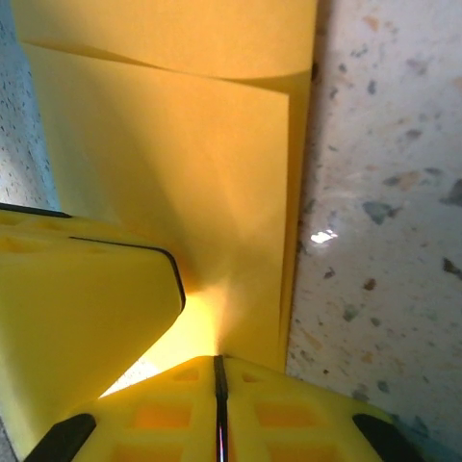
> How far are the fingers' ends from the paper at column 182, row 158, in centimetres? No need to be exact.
5 cm.
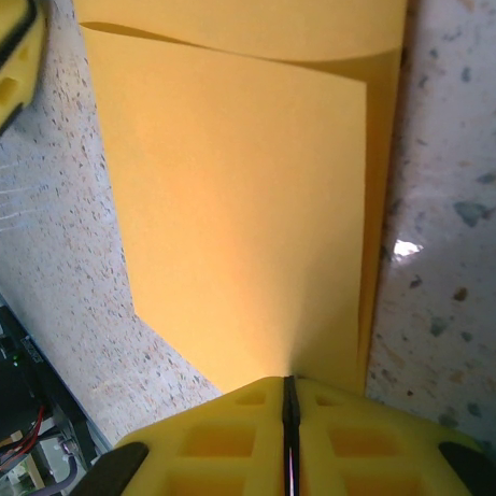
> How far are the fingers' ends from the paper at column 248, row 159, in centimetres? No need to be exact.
5 cm.
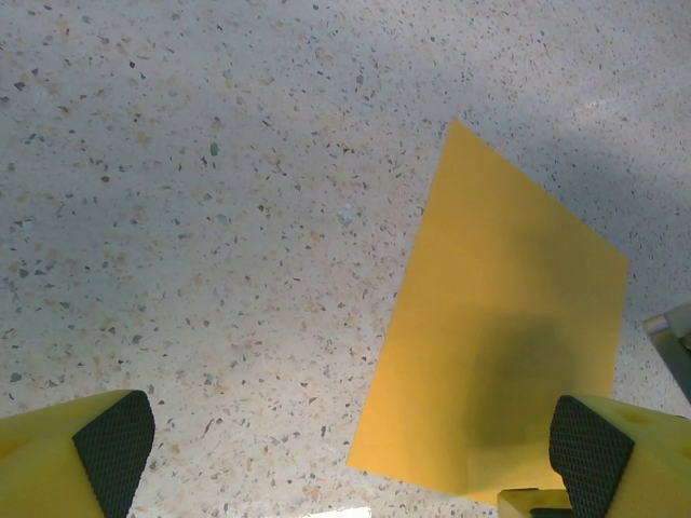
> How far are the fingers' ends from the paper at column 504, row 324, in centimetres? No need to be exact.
17 cm.
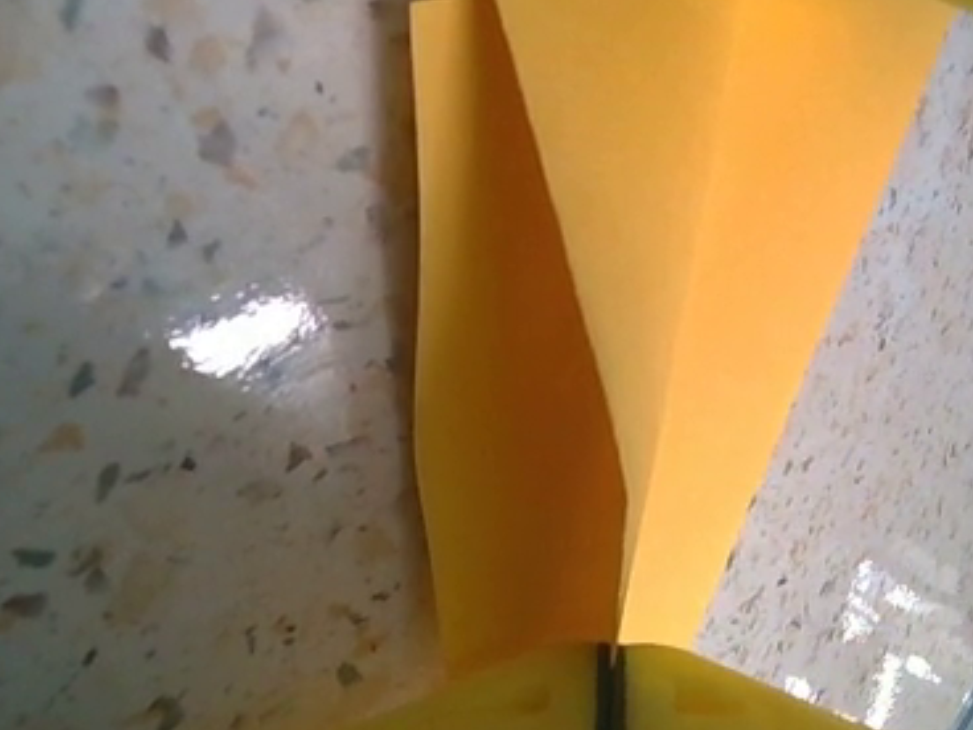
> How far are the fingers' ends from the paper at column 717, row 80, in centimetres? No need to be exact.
6 cm.
